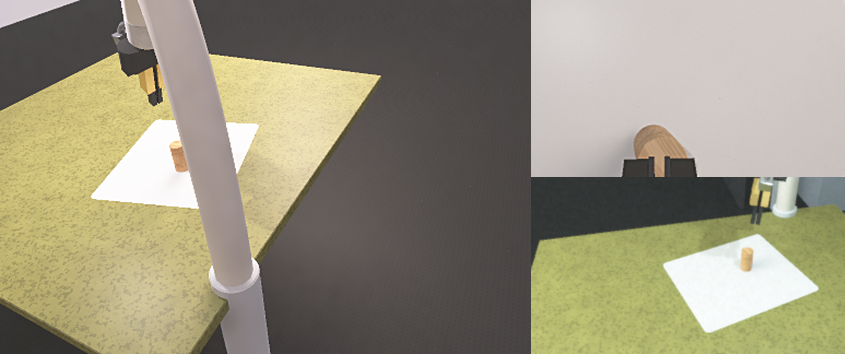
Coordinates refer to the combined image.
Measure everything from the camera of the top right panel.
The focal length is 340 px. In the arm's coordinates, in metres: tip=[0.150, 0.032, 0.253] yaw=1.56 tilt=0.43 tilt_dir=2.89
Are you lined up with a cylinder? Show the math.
Cylinder: pixel (657, 148)
Where the gripper would land: (637, 120)
Error right in the image ≈ 0.011 m
Error up in the image ≈ -0.012 m
Image right, in the arm's axes = (cos(yaw), sin(yaw)) = (cos(1.56), sin(1.56)) = (0.011, 1.000)
Image up, in the arm's axes = (-sin(yaw), cos(yaw)) = (-1.000, 0.011)
Move = error right × image right + error up × image up = 0.011 × (0.011, 1.000) + (-0.012) × (-1.000, 0.011) = (0.012, 0.011) m
New position = tip + move = (0.150, 0.032) + (0.012, 0.011) = (0.162, 0.043) m
Length of the move = √(0.012² + 0.011²) = 0.016 m
Lined up (within 0.02 m)? 0.016 < 0.02, so yes
